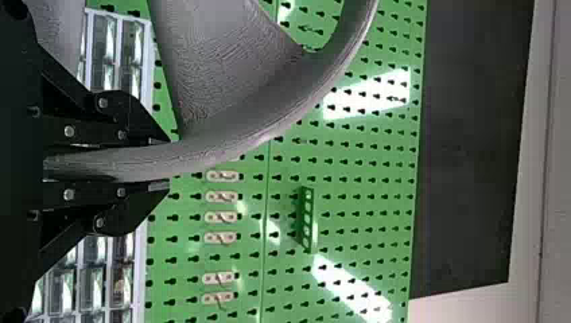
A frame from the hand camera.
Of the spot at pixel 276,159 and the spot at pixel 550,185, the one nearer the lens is the spot at pixel 276,159.
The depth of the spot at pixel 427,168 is 1.005 meters.
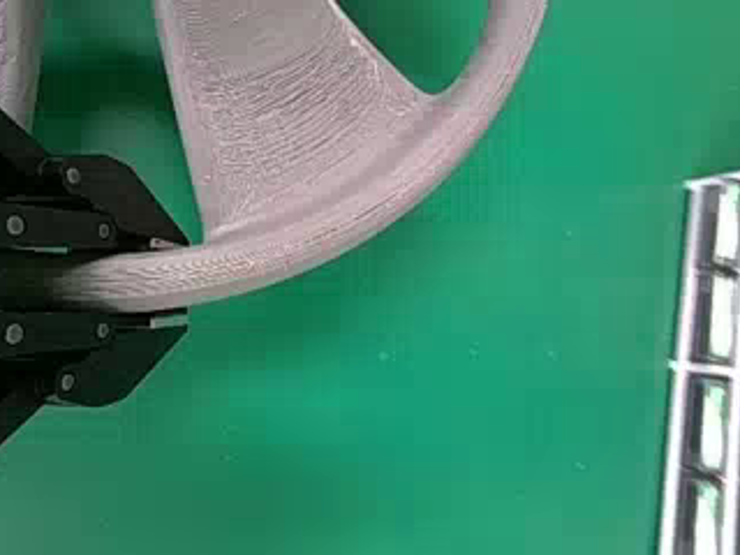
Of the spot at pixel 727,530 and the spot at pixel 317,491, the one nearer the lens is the spot at pixel 317,491.
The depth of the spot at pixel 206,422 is 0.218 meters.
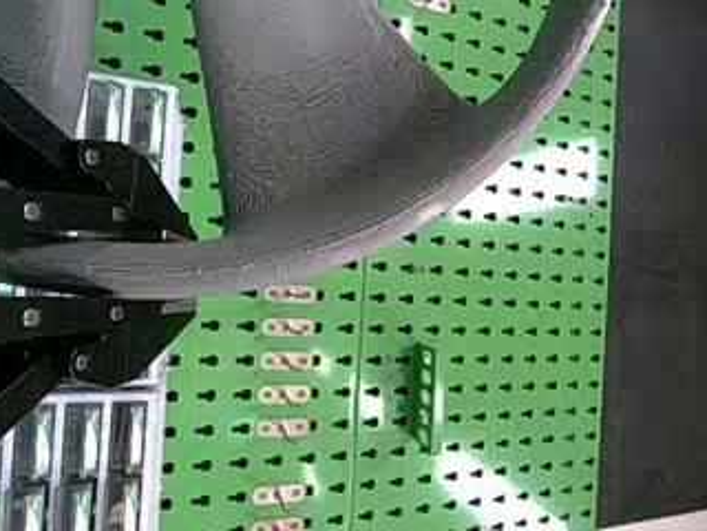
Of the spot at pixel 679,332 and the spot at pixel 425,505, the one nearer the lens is the spot at pixel 425,505.
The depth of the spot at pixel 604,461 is 0.938 meters.
